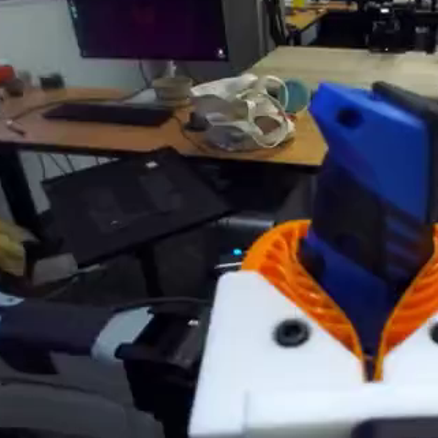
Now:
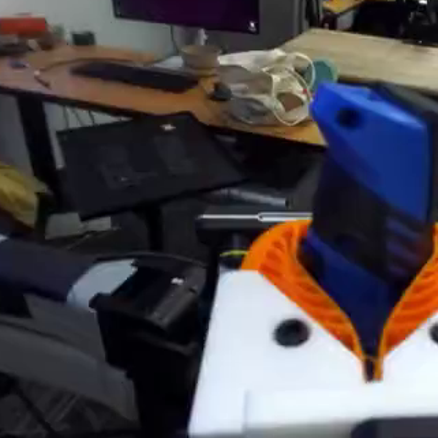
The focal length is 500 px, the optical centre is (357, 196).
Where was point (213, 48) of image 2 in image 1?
[184, 78]
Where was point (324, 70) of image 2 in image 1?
[296, 89]
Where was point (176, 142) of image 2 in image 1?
[161, 178]
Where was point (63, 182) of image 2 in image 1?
[45, 227]
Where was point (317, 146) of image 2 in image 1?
[299, 165]
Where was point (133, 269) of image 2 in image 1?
[149, 316]
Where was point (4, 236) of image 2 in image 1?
[21, 298]
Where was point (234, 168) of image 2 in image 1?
[219, 199]
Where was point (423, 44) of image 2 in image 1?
[390, 51]
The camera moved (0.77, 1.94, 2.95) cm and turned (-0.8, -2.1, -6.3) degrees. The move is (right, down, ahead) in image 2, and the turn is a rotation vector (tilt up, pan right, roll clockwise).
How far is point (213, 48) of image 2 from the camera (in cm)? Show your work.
Match in image 1: (184, 78)
Lens distortion: small
Corrected for the turn = (184, 78) rotated by (0.8, 2.1, 6.3) degrees = (218, 55)
Disparity in y = 55 - 48 = 7 px, too small to triangulate
Depth by eye ≈ 177.5 cm
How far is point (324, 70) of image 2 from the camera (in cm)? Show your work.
Match in image 1: (296, 89)
Lens distortion: small
Corrected for the turn = (296, 89) rotated by (0.8, 2.1, 6.3) degrees = (327, 77)
Disparity in y = 77 - 70 = 7 px, too small to triangulate
Depth by eye ≈ 168.9 cm
